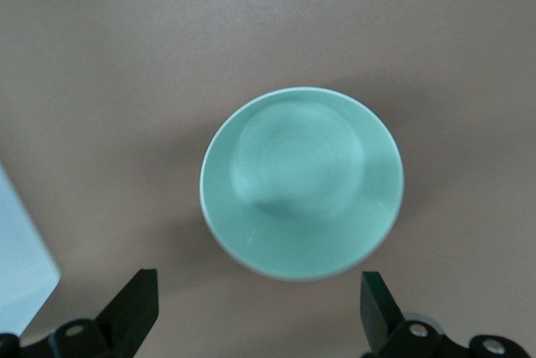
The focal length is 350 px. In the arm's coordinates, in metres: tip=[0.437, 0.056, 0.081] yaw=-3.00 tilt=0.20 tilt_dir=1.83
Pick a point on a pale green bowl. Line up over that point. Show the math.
Pale green bowl: pixel (301, 175)
Spot straight below the gripper: (264, 202)
Offset right in the picture ≈ 0.026 m
Offset up in the picture ≈ 0.018 m
Picture right, in the arm's axes = (cos(yaw), sin(yaw)) = (cos(-3.00), sin(-3.00)) = (-0.990, -0.141)
Picture up, in the arm's axes = (-sin(yaw), cos(yaw)) = (0.141, -0.990)
Move = offset right · picture right + offset up · picture up = 0.026 · (-0.990, -0.141) + 0.018 · (0.141, -0.990) = (-0.023, -0.021) m
New position = tip + move = (0.437, 0.056) + (-0.023, -0.021) = (0.414, 0.035) m
Distance to move = √((-0.023)² + (-0.021)²) = 0.031 m
Already lined up (within 0.02 m)? 0.031 ≥ 0.02, so no
